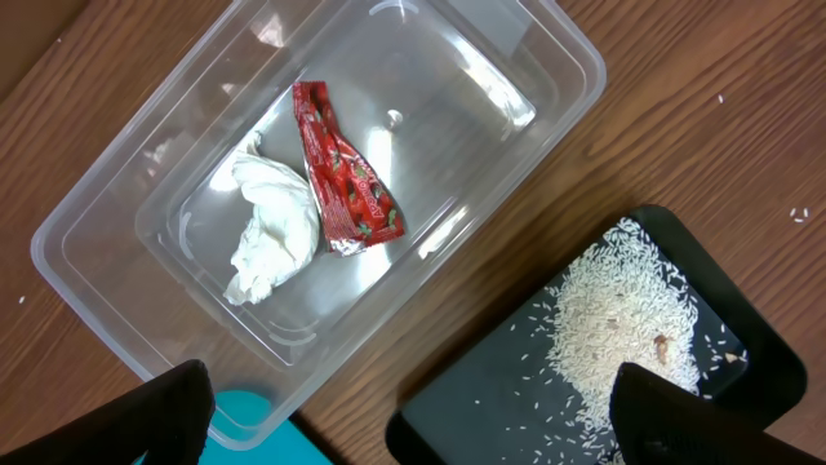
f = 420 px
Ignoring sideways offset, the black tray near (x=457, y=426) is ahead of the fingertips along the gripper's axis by 0.18 m.
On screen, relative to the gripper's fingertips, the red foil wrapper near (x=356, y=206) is higher.
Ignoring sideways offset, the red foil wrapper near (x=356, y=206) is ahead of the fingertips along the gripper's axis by 0.22 m.
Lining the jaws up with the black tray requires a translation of 0.04 m right and 0.23 m down.
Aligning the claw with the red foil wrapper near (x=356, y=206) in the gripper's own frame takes 0.04 m left and 0.04 m down.
